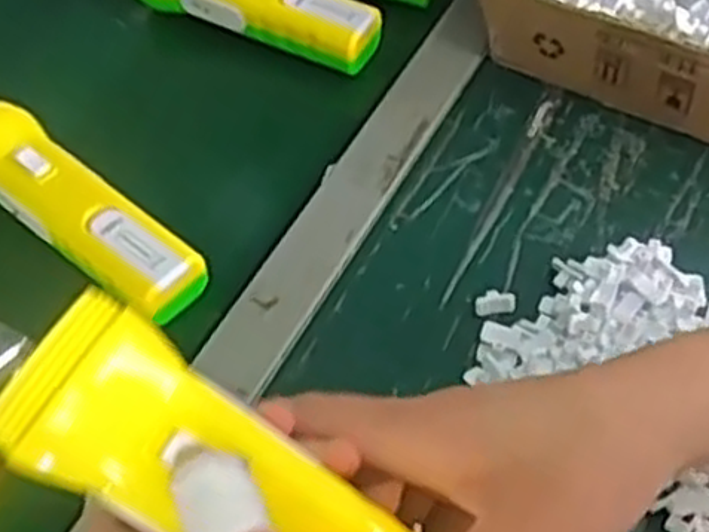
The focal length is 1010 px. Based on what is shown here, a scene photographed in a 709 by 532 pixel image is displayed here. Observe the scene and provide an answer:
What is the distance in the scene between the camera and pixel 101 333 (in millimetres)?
285

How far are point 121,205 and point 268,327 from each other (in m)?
0.10

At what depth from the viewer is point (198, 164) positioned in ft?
3.16

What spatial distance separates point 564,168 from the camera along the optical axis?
0.58 meters

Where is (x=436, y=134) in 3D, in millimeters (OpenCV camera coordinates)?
(50, -79, 609)

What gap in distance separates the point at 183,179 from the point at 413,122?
41.0 centimetres

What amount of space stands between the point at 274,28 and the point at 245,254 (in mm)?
396

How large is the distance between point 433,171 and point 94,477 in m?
0.36

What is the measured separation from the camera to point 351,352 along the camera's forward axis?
512mm

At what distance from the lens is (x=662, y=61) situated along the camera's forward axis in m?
0.55

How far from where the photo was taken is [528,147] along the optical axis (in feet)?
1.97

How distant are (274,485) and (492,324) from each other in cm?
24.0

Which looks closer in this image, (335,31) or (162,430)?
(162,430)

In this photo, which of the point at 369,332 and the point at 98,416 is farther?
the point at 369,332

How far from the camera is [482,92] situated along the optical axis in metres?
0.63

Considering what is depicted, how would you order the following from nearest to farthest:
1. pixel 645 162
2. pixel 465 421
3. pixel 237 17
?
pixel 465 421 → pixel 645 162 → pixel 237 17

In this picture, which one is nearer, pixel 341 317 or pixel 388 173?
pixel 341 317

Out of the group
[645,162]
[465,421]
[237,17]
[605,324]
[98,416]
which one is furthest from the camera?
[237,17]

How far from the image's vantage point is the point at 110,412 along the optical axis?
27.8 centimetres

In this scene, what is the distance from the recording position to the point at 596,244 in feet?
1.79

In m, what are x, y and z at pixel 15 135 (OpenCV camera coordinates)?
(-0.188, -0.072, 0.573)

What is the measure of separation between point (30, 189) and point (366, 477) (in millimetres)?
319

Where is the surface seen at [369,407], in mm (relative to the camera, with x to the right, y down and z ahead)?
(5, 45, 318)
